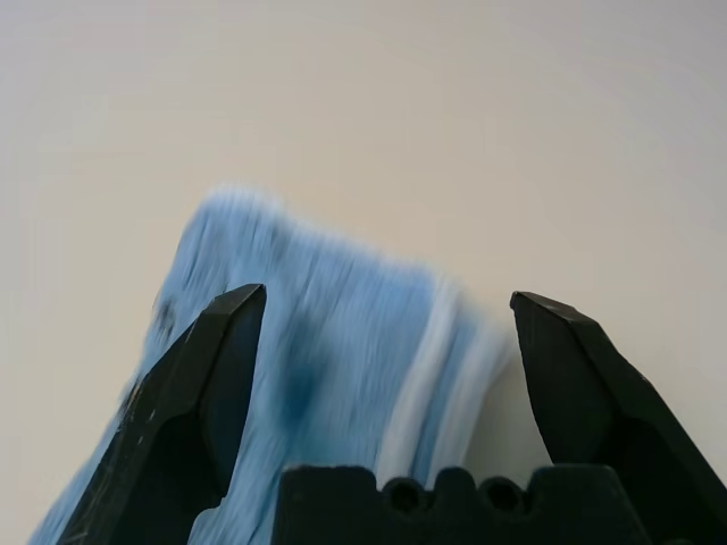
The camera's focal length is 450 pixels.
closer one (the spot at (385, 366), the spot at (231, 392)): The spot at (231, 392)
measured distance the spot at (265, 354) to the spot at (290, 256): 3.6 cm
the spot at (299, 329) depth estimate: 15.2 cm
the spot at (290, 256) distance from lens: 16.0 cm
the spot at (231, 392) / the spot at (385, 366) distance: 6.5 cm
